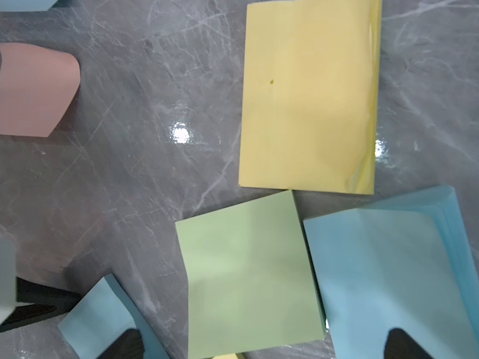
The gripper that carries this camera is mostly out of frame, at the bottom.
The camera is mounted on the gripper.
Query: How far would the fingers have to move in a straight line to touch the pink page at 39,80?
Result: Approximately 23.8 cm.
Query: how much do i slide the jaws over and up or down so they're lined up on the top yellow page at 311,42
Result: 2.4 cm to the right / 8.0 cm up.
Query: How far ahead, along the approach direction, is the top yellow page at 311,42 from the gripper fingers?
Result: Approximately 11.0 cm.
